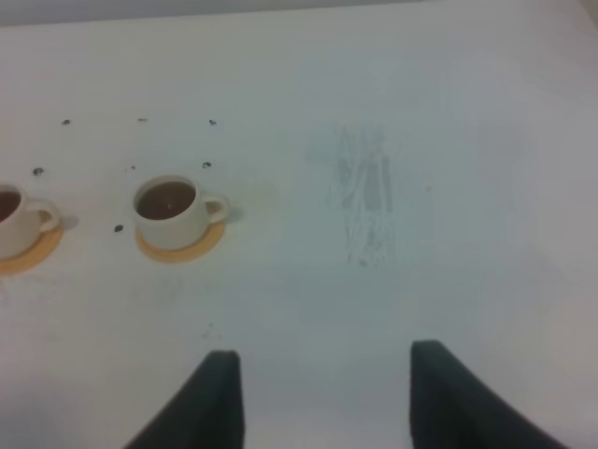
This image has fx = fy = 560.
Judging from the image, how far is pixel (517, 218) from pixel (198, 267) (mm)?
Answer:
252 millimeters
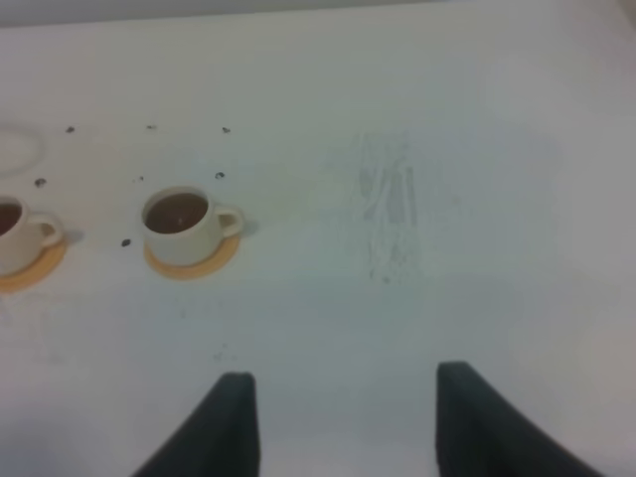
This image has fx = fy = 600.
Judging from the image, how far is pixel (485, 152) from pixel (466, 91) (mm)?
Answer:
87 millimeters
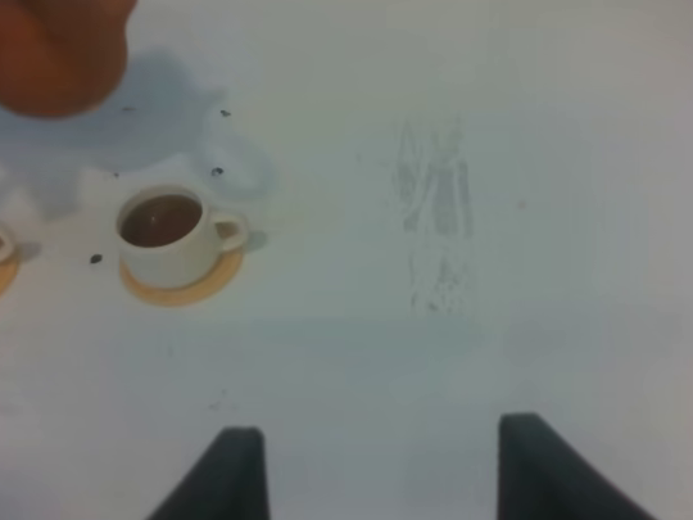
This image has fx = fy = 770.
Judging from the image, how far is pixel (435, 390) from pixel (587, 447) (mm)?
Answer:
76 millimeters
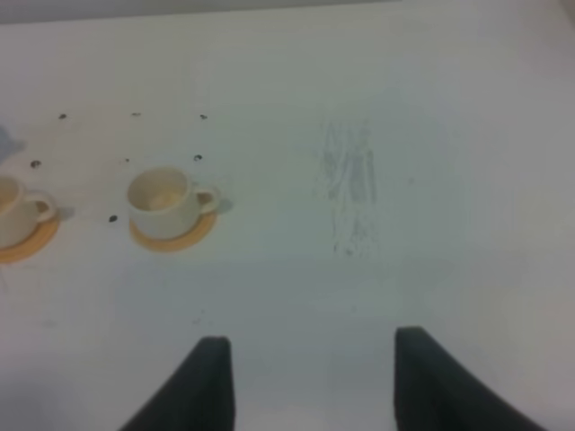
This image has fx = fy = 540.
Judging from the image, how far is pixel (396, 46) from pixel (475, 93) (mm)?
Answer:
117 millimeters
